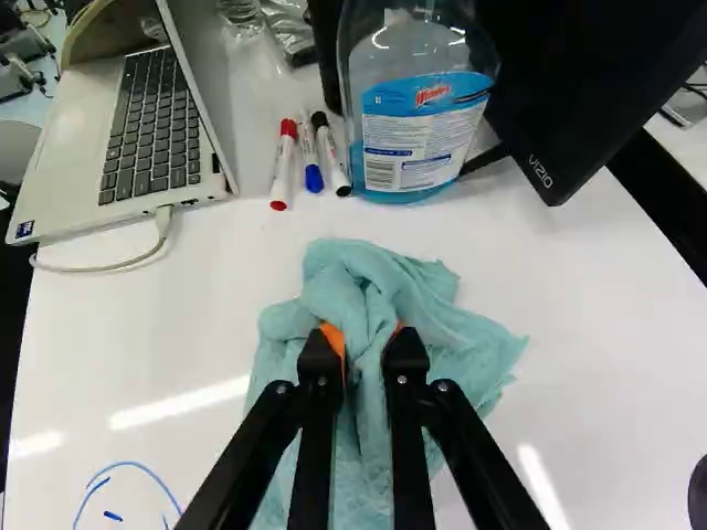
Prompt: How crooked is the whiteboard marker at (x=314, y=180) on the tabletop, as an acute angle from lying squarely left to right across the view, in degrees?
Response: About 80 deg.

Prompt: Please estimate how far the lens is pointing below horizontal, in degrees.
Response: About 64 deg.

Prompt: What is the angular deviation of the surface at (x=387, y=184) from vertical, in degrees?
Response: About 1 deg.

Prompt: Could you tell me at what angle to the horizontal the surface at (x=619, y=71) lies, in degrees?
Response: About 90 deg.

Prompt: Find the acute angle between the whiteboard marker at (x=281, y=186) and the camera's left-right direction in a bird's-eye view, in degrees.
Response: About 90 deg.

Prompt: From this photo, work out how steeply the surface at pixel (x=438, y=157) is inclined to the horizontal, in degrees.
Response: About 88 deg.

